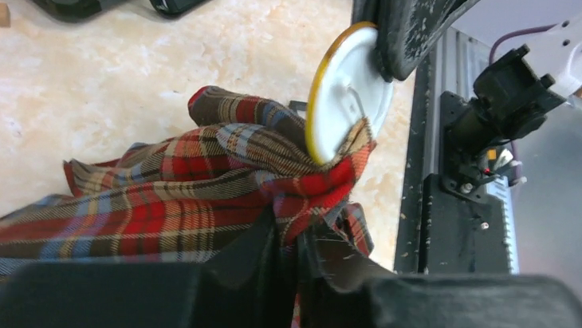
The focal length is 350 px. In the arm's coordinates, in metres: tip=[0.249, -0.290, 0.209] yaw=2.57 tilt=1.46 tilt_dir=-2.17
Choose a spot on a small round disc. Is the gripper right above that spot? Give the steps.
Small round disc: at (351, 92)
Where the gripper would land: (291, 207)
Offset right in the picture ≈ -0.002 m
Offset up in the picture ≈ 0.001 m
Picture right, in the arm's axes = (cos(yaw), sin(yaw)) = (cos(2.57), sin(2.57)) = (-0.841, 0.541)
Picture up, in the arm's axes = (-sin(yaw), cos(yaw)) = (-0.541, -0.841)
Move = offset right * picture right + offset up * picture up = -0.002 * (-0.841, 0.541) + 0.001 * (-0.541, -0.841) = (0.001, -0.002) m
New position = tip + move = (0.249, -0.290) + (0.001, -0.002) = (0.250, -0.292) m
Distance to move = sqrt(0.001^2 + (-0.002)^2) = 0.002 m
Lined up (within 0.02 m)? 0.002 < 0.02, so yes
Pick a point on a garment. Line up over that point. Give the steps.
Garment: at (216, 180)
Where the gripper would land: (291, 207)
Offset right in the picture ≈ -0.032 m
Offset up in the picture ≈ 0.011 m
Picture right, in the arm's axes = (cos(yaw), sin(yaw)) = (cos(2.57), sin(2.57)) = (-0.841, 0.541)
Picture up, in the arm's axes = (-sin(yaw), cos(yaw)) = (-0.541, -0.841)
Move = offset right * picture right + offset up * picture up = -0.032 * (-0.841, 0.541) + 0.011 * (-0.541, -0.841) = (0.021, -0.027) m
New position = tip + move = (0.249, -0.290) + (0.021, -0.027) = (0.270, -0.317) m
Distance to move = sqrt(0.021^2 + (-0.027)^2) = 0.034 m
Already lined up (within 0.02 m)? 0.034 >= 0.02, so no
